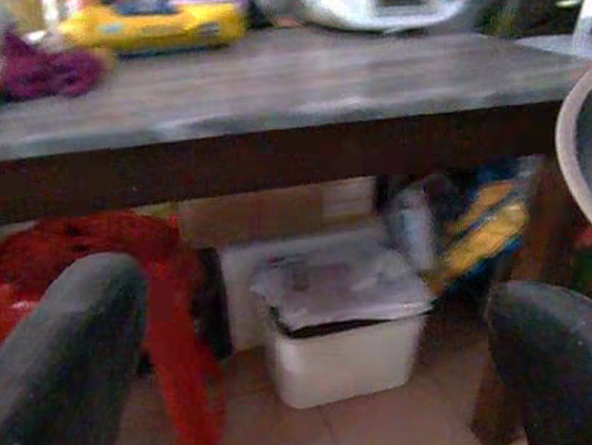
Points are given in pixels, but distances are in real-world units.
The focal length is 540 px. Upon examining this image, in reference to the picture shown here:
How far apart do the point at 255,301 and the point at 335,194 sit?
0.293 meters

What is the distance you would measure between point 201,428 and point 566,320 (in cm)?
81.5

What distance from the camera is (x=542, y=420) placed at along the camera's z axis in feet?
0.270

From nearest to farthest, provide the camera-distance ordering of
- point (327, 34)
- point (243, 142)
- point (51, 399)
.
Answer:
point (51, 399) < point (243, 142) < point (327, 34)

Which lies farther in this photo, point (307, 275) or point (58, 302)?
point (307, 275)

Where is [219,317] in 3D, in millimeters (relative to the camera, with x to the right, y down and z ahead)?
(-159, 198, 1103)

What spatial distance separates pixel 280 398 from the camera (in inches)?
41.96

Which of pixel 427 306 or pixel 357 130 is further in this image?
pixel 427 306

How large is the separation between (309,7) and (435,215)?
0.461 meters

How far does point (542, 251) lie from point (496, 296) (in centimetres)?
70.6

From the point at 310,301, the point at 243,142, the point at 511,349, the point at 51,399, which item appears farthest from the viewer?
the point at 310,301

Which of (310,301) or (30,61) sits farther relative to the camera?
(310,301)

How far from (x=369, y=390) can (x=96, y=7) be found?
84.4 cm

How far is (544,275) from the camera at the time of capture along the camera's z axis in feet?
2.473

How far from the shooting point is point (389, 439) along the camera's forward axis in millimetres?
969

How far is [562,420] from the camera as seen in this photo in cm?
7.7

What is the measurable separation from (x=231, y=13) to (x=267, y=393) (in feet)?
2.349

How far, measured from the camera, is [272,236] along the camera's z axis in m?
1.090

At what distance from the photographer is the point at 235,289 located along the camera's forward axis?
103.4cm

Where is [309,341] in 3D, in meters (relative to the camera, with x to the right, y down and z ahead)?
(0.023, 0.216, 0.957)

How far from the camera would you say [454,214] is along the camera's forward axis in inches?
41.05

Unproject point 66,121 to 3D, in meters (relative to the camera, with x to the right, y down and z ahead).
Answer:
(-0.203, -0.089, 0.473)

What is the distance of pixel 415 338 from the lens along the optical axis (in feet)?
3.416
